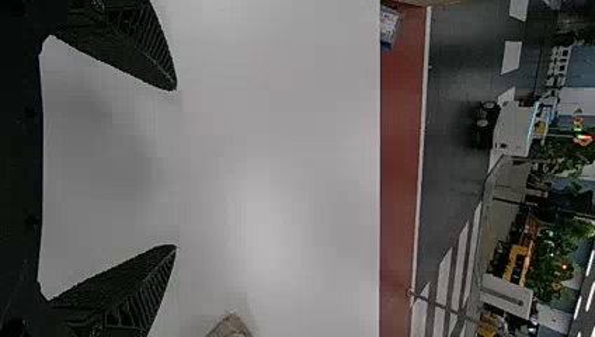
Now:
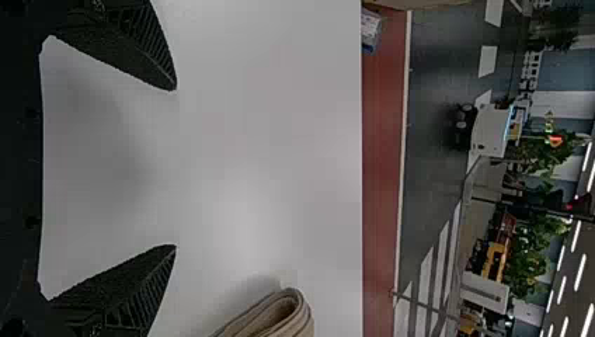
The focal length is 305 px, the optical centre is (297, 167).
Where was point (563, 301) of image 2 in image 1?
[592, 308]
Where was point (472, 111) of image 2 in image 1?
[494, 109]
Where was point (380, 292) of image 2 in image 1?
[397, 292]
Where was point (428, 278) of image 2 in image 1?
[447, 280]
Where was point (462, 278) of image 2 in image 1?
[482, 281]
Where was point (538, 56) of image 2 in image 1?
[567, 51]
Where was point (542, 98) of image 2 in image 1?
[570, 96]
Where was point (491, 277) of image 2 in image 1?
[514, 280]
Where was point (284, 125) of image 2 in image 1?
[303, 121]
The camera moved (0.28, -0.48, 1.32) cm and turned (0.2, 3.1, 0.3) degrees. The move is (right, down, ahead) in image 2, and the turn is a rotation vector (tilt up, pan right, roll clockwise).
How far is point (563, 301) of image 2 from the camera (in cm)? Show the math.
Same point in image 1: (592, 308)
Lens distortion: small
With the camera's turn undone = (592, 308) rotated by (-0.2, -3.1, -0.3) degrees = (563, 301)
Shift in x = 563 - 563 = 0 px, too small to triangulate
Estimated depth ~ 882.3 cm
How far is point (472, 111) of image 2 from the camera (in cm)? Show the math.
Same point in image 1: (494, 109)
Lens distortion: small
With the camera's turn undone = (494, 109) rotated by (-0.2, -3.1, -0.3) degrees = (471, 111)
Shift in x = 471 - 472 = -1 px, too small to triangulate
Estimated depth ~ 446.9 cm
